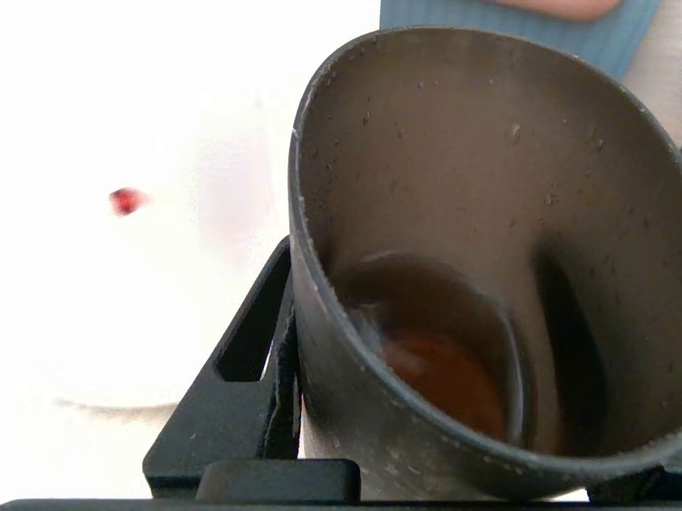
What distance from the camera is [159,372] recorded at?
0.632ft

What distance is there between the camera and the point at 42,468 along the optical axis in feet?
0.701

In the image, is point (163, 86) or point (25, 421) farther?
point (25, 421)

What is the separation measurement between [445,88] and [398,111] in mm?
11

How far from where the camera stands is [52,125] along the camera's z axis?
107 millimetres

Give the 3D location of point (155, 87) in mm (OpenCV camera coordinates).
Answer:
(-42, -38, 109)

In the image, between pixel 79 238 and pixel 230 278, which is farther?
pixel 230 278

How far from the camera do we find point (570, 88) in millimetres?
91

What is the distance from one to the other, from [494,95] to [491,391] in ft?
0.256

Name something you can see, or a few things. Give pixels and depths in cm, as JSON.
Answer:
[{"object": "cup", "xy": [496, 213], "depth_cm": 11.8}]

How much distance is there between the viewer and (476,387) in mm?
129

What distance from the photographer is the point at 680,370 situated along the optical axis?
0.234 feet

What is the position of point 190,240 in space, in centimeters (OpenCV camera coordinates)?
(-4.5, -0.5, 14.6)

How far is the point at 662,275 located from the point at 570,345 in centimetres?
3.0

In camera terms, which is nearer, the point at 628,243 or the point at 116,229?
the point at 628,243

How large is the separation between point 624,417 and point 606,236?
0.037m

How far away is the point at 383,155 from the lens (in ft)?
0.361

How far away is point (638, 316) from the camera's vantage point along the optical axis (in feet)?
0.282
